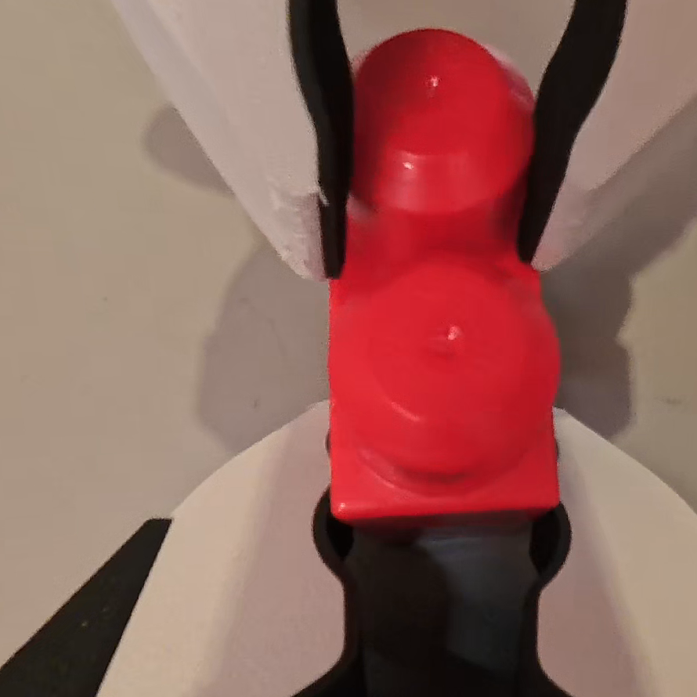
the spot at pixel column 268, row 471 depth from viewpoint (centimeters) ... 10.4
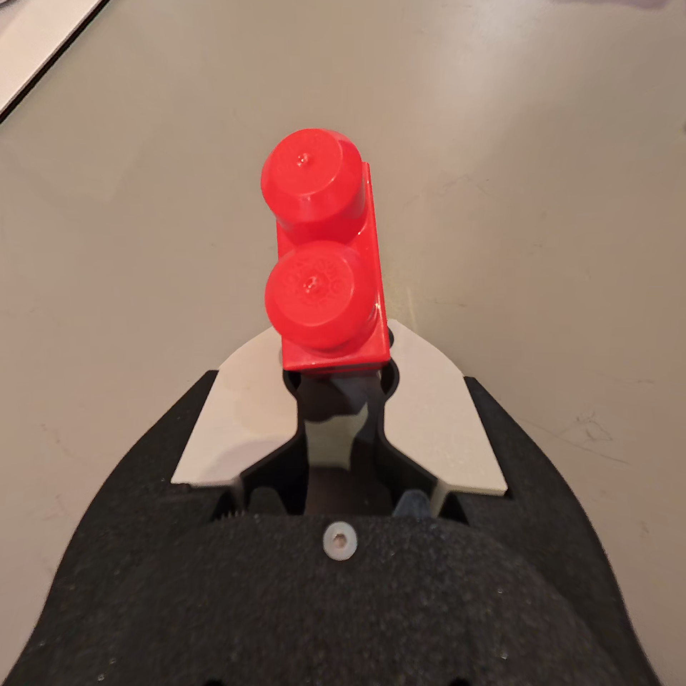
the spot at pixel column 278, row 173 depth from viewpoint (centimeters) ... 7.1
